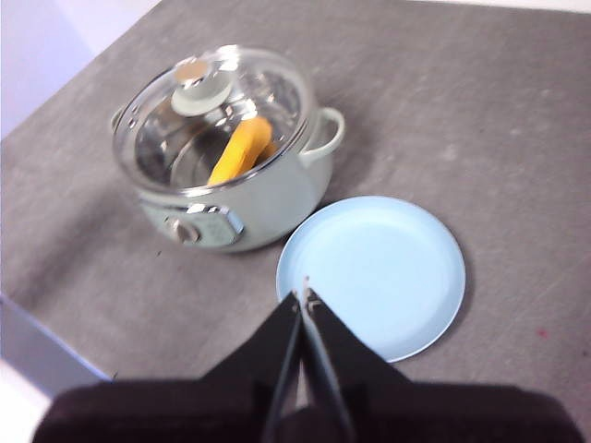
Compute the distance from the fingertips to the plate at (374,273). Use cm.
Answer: 34 cm.
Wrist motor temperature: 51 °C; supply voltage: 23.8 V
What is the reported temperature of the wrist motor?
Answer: 51 °C
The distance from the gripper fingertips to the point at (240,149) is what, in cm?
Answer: 38 cm.
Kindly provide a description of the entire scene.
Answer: A pale pot with a transparent lid stands on a dark grey surface, and an elongated yellow item is visible inside it. An empty, round, light blue plate lies next to the pot. The dark jaws of a gripper extend into view from the bottom edge.
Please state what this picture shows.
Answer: The picture shows a lidded pot with a yellow item inside it, standing beside an empty light blue plate on a grey surface, with a dark gripper in the foreground.
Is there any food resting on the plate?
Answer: No, it is empty.
